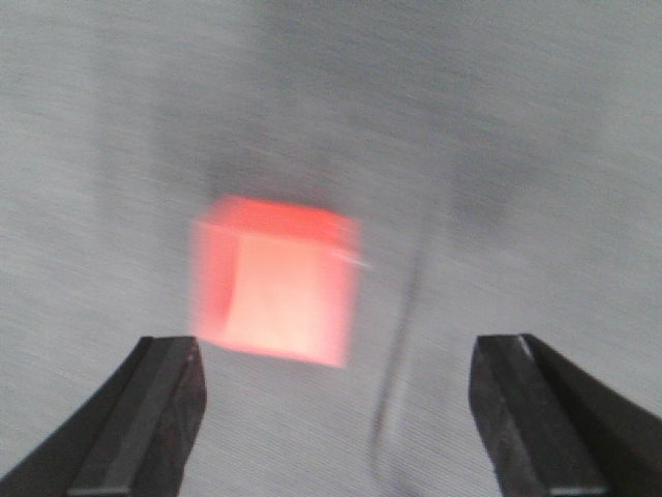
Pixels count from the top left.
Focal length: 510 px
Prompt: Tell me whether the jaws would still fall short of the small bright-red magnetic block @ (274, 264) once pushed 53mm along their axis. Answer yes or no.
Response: no

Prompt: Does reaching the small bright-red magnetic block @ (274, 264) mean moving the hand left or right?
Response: left

